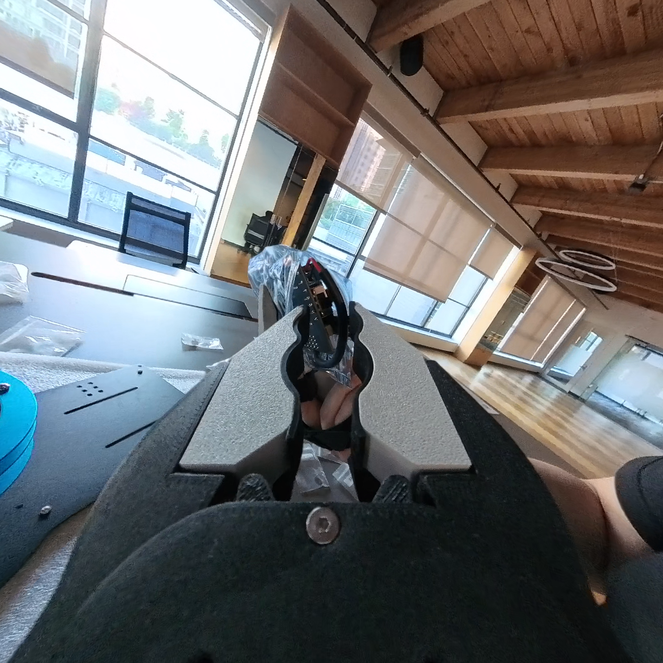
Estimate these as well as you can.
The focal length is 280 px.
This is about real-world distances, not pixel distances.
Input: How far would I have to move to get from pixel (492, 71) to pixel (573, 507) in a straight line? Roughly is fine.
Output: 4.1 m.
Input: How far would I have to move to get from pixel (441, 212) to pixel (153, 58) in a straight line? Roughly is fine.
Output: 4.0 m.
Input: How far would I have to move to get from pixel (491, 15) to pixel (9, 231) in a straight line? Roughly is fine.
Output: 4.3 m.
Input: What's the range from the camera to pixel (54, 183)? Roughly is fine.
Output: 2.6 m.
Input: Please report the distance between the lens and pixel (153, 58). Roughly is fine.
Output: 2.5 m.
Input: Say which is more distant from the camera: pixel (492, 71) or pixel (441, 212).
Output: Pixel (441, 212).
